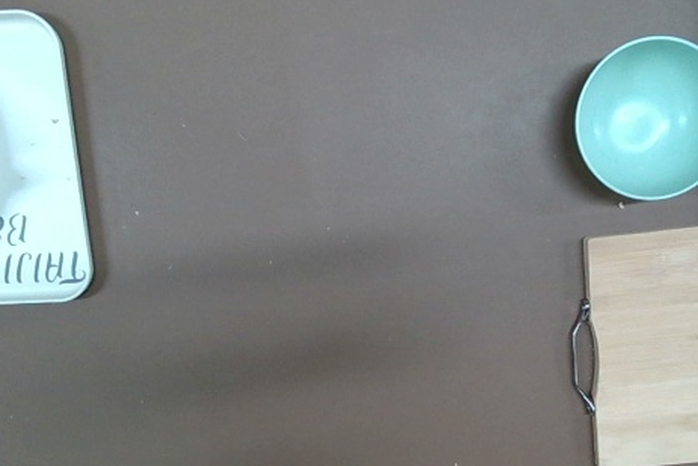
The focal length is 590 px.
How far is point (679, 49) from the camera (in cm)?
48.1
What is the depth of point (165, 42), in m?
0.524
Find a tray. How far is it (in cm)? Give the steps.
Location: (14, 248)
Opposite edges: (12, 11), (12, 302)
Size in the image = 302 - 11 = 291 px
Actual size ≈ 26.9 cm
Depth = focal length × actual size / size in the image = 590 × 26.9 / 291 = 54.5 cm
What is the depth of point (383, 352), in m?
0.572
